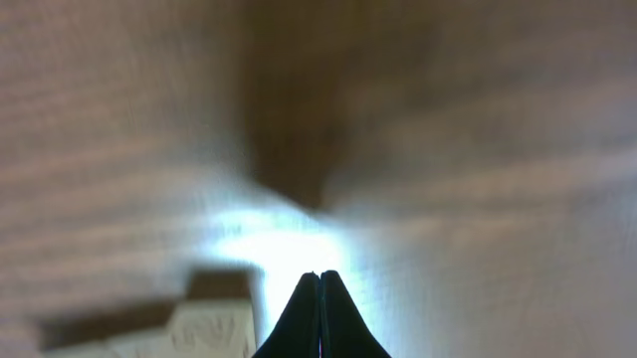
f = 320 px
- 0.06 m: is the spot at pixel column 475, row 199 farther than that from the camera?
= Yes
- I'm wondering how far the spot at pixel column 326, row 36 is from the spot at pixel column 426, row 82. In meters, please. Digits only.
= 0.035
- The spot at pixel column 324, row 50 and the spot at pixel column 319, row 69: distance? In meters, please. Digits only.
= 0.006
- What's the camera's distance to the spot at pixel column 426, row 82? In meters, please. Digits only.
= 0.105
